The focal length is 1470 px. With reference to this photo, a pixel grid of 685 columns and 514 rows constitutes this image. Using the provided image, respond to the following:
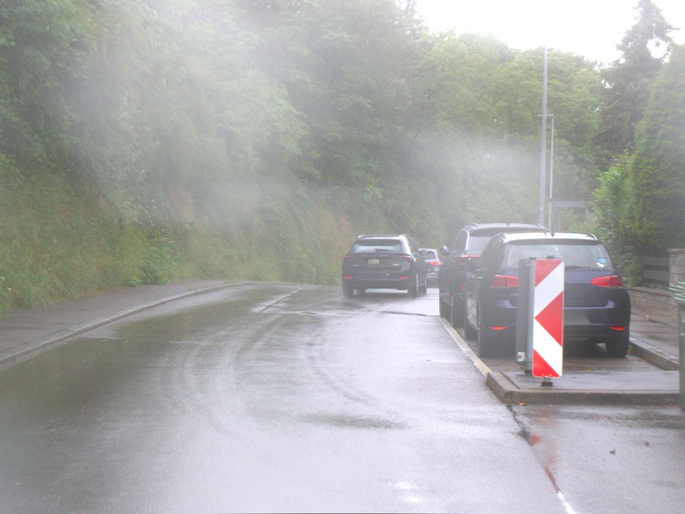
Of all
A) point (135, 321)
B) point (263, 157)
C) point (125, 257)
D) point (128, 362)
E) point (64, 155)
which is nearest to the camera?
point (135, 321)

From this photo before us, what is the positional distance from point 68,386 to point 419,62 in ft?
163

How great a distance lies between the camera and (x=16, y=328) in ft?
63.3

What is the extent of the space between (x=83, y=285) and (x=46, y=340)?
30.6 ft

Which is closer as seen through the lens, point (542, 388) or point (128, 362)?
point (542, 388)

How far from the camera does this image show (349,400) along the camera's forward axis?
1272 cm

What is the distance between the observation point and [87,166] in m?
31.8

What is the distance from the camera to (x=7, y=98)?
24.1m

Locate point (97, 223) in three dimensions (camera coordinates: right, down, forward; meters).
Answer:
(-5.02, -0.68, 30.05)

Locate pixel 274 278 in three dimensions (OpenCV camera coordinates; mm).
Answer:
(-2590, 800, 55559)

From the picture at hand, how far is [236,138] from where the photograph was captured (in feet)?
174

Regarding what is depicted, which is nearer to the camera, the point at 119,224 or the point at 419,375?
the point at 419,375

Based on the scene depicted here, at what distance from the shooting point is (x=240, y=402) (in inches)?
499

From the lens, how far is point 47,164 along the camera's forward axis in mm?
27610

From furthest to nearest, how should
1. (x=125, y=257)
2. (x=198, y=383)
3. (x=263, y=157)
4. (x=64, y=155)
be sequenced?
(x=263, y=157), (x=125, y=257), (x=64, y=155), (x=198, y=383)

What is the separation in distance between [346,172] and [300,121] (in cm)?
1076

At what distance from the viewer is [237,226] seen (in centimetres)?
5184

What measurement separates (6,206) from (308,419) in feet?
41.9

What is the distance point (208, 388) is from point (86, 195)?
17562 millimetres

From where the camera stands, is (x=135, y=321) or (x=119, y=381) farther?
(x=119, y=381)

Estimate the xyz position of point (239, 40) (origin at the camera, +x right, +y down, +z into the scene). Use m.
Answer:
(-4.63, -9.61, 65.53)

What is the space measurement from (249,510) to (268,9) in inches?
2448

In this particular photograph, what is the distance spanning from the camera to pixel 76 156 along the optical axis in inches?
1146
